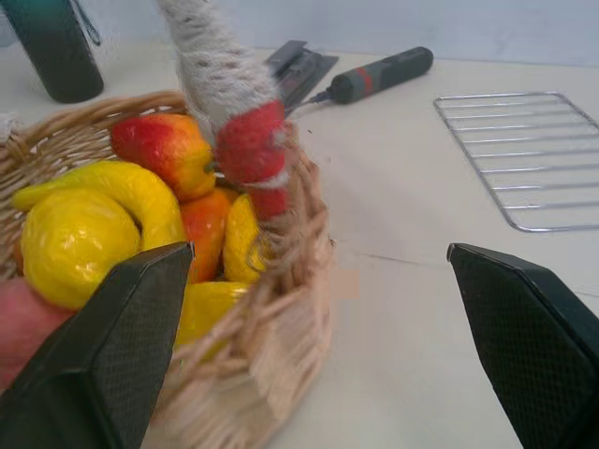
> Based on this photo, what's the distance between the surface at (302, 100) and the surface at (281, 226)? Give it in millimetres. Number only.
393
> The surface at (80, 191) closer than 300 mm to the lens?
Yes
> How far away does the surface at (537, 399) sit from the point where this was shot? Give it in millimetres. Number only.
66
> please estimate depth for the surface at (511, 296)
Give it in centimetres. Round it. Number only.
7
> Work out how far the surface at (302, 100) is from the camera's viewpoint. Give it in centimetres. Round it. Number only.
47
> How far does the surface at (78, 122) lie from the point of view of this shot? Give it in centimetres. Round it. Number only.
23
